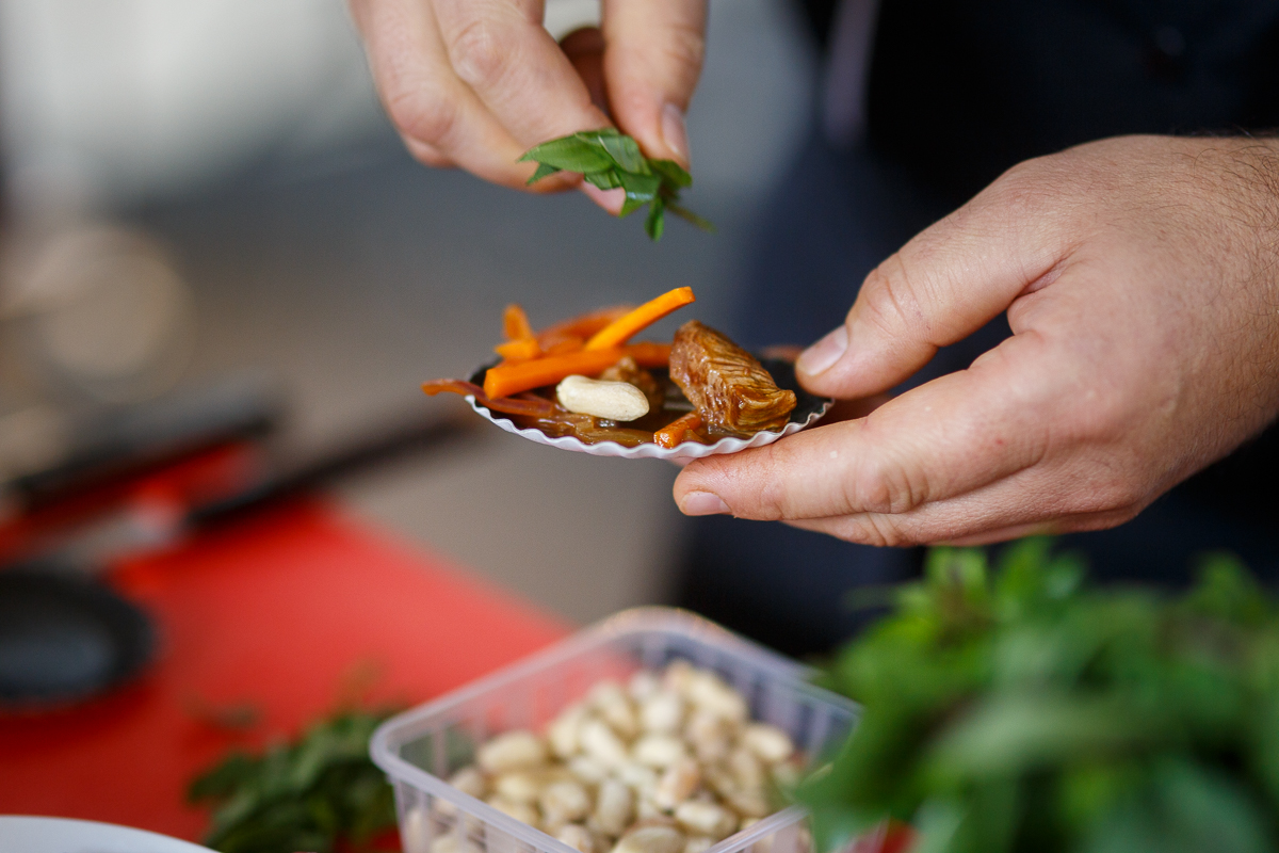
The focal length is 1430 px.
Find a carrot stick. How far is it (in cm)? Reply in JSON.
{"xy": [546, 371], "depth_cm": 36.8}
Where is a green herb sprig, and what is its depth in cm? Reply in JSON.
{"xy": [619, 172], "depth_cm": 37.0}
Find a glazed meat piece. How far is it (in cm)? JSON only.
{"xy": [727, 383], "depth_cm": 33.9}
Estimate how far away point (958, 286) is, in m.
0.342
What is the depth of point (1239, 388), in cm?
34.2
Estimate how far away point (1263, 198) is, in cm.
34.9
